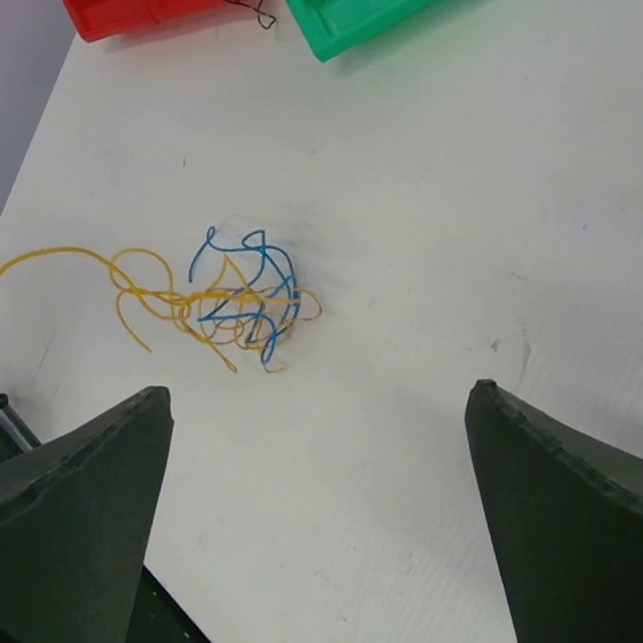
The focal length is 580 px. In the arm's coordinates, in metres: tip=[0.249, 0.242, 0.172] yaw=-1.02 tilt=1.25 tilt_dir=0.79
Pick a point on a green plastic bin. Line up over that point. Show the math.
Green plastic bin: at (332, 27)
Where the gripper would land: (508, 433)
Gap right in the picture ~ -0.070 m
Gap up in the picture ~ 0.246 m
Picture right, in the arm's axes = (cos(yaw), sin(yaw)) = (cos(-1.02), sin(-1.02)) = (0.523, -0.852)
Picture up, in the arm's axes = (-sin(yaw), cos(yaw)) = (0.852, 0.523)
Move = gap right * picture right + gap up * picture up = -0.070 * (0.523, -0.852) + 0.246 * (0.852, 0.523) = (0.173, 0.188) m
New position = tip + move = (0.249, 0.242) + (0.173, 0.188) = (0.422, 0.430) m
Distance to move = sqrt(0.173**2 + 0.188**2) = 0.255 m
Lined up already (within 0.02 m)? 0.255 >= 0.02, so no
